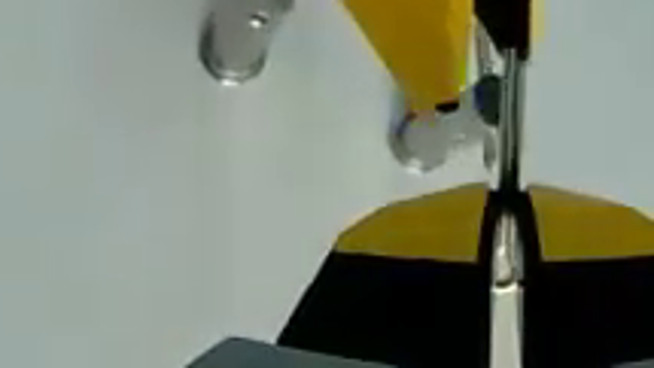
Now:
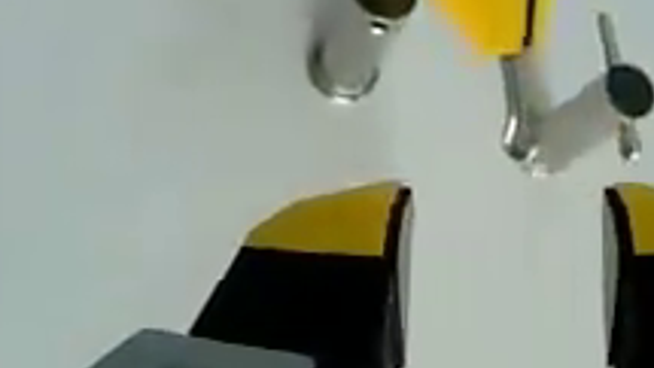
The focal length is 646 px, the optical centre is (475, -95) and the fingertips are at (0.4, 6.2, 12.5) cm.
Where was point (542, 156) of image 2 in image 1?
[419, 152]
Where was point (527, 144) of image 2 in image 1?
[411, 140]
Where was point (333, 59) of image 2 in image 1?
[222, 41]
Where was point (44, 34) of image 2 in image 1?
out of view
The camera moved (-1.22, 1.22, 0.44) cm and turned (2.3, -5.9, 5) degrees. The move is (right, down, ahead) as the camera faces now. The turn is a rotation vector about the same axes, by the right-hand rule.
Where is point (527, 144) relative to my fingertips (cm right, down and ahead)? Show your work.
In image 1: (411, 140)
Lens distortion: too large to triangulate
Depth ~ 23.0 cm
Right of the camera ~ 2.0 cm
Down from the camera ~ 9.0 cm
Offset = (right, down, depth) - fingertips = (2.0, 9.0, 23.0) - (0.4, 6.2, 12.5) = (1.6, 2.8, 10.5) cm
Between the fingers? no
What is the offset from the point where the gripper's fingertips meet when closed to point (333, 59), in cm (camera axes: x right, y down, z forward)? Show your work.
In image 1: (222, 41)
Lens distortion: too large to triangulate
Depth ~ 21.6 cm
Right of the camera ~ -4.9 cm
Down from the camera ~ 5.4 cm
Offset = (right, down, depth) - fingertips = (-4.9, 5.4, 21.6) - (0.4, 6.2, 12.5) = (-5.3, -0.8, 9.1) cm
Between the fingers? no
